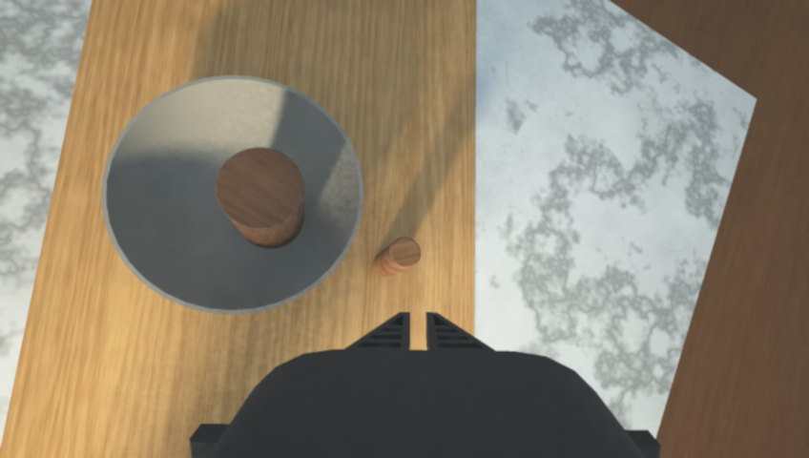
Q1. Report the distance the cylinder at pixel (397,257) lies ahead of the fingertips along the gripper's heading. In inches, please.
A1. Around 5 in

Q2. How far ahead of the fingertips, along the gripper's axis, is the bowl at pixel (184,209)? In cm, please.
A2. Around 18 cm

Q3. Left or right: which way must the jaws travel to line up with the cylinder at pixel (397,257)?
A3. Left

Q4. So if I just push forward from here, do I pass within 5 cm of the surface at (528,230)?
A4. No

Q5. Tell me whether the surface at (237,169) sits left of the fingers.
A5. Yes

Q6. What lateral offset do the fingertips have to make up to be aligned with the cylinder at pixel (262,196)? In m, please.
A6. Left: 0.10 m

